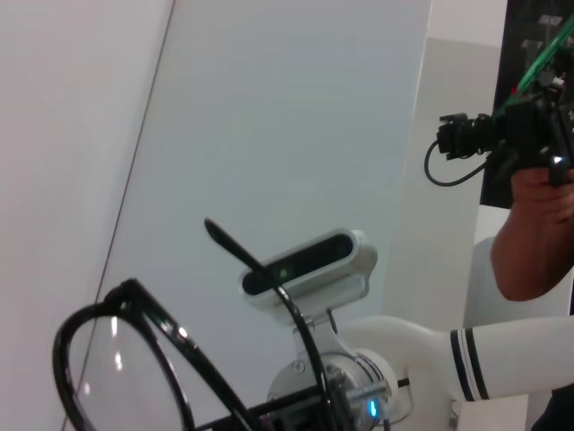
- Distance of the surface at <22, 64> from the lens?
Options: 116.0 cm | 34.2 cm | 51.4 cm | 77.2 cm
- 51.4 cm
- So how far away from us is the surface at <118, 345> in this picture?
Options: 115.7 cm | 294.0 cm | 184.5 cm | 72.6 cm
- 72.6 cm
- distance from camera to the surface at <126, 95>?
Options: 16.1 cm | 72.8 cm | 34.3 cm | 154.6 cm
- 72.8 cm
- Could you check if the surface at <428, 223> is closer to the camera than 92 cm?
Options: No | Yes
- No
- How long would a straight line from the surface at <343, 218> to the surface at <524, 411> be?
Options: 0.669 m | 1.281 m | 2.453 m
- 1.281 m
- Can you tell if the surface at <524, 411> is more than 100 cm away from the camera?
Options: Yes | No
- Yes
